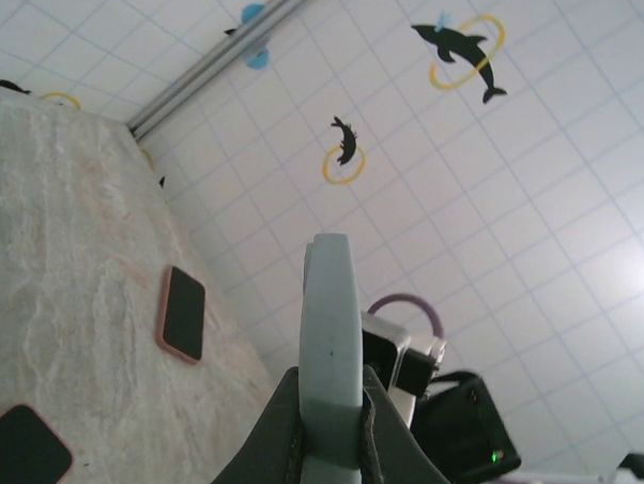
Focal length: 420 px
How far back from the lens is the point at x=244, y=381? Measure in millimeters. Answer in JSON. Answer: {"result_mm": 646}
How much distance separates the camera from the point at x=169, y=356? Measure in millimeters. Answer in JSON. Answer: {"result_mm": 538}
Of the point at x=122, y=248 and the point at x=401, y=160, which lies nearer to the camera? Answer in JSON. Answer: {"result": "point at x=122, y=248"}
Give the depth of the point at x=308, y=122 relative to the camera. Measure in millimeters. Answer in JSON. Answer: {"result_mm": 755}
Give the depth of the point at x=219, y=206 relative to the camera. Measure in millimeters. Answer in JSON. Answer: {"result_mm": 808}
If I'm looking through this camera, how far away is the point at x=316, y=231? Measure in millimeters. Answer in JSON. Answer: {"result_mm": 764}
